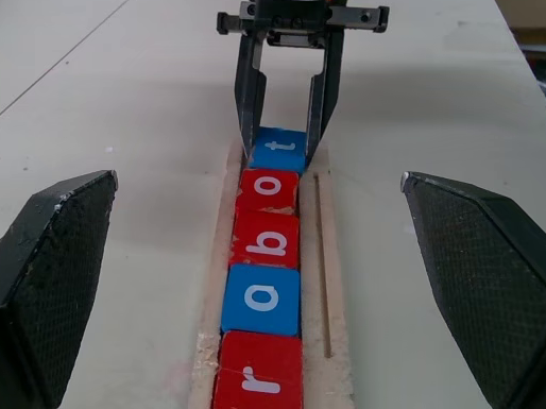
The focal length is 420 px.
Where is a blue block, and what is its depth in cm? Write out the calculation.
Pixel: (262, 294)
Endpoints: (224, 297), (298, 302)
Apparent span = sqrt((298 - 224)^2 + (302 - 297)^2) = 74 px
Real span: about 3.1 cm
Distance = focal length * real span / apparent span = 420 * 3.1 / 74 = 17.6 cm
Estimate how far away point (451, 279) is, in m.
0.082
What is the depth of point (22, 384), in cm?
6.3
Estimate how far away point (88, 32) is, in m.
0.397
